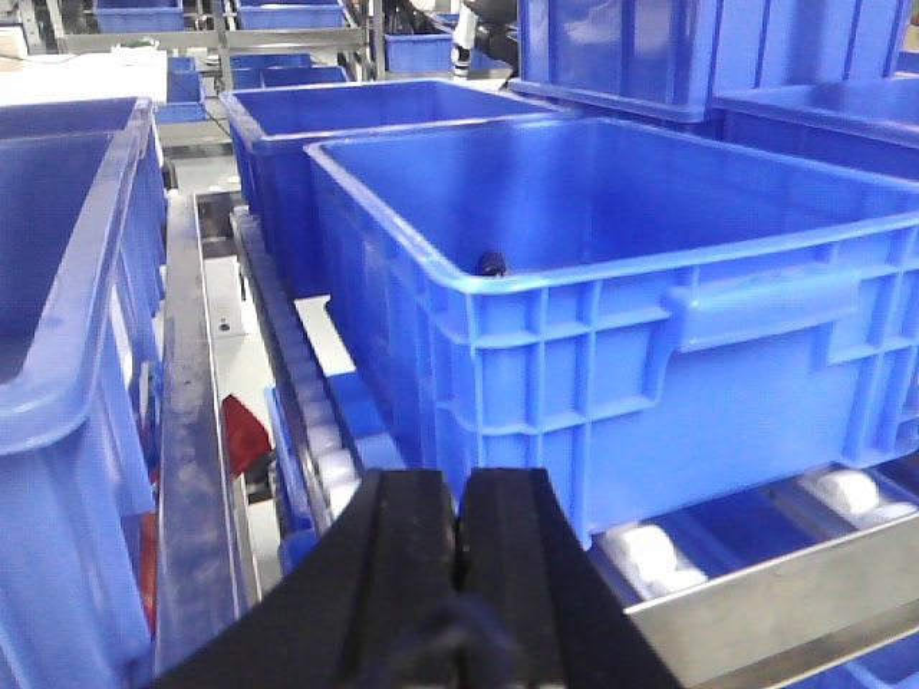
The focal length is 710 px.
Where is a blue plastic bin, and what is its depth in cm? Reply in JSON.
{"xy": [652, 58], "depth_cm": 83.0}
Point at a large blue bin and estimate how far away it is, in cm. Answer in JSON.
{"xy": [697, 333], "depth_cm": 33.1}
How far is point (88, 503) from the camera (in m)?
0.249
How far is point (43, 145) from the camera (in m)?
0.580
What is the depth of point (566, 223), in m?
0.757
